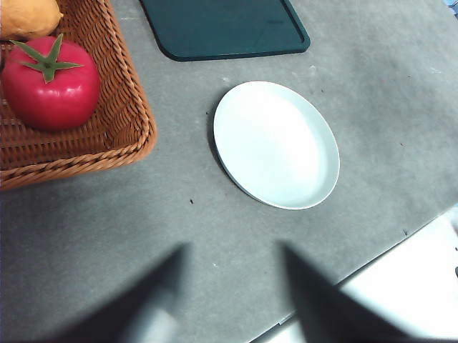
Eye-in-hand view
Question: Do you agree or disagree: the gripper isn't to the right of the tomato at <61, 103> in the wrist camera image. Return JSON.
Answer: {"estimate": "disagree"}

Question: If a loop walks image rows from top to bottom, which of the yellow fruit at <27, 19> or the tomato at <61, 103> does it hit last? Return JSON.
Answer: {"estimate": "the tomato"}

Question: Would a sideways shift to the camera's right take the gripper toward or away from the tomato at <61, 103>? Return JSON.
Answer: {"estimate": "away from"}

